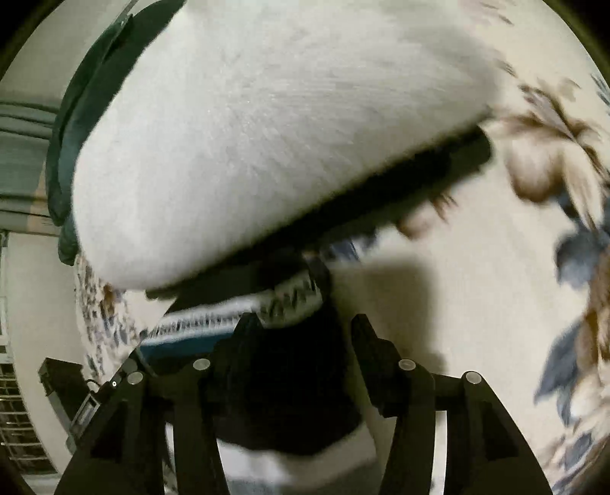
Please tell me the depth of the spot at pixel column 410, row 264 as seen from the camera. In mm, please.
approx. 115 mm
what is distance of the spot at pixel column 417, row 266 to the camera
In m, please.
approx. 0.113 m
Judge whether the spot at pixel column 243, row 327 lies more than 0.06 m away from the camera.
yes
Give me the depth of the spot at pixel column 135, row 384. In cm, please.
approx. 5.5 cm
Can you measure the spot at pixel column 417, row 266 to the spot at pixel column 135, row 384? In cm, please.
approx. 13.6 cm
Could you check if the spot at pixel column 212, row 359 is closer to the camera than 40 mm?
no
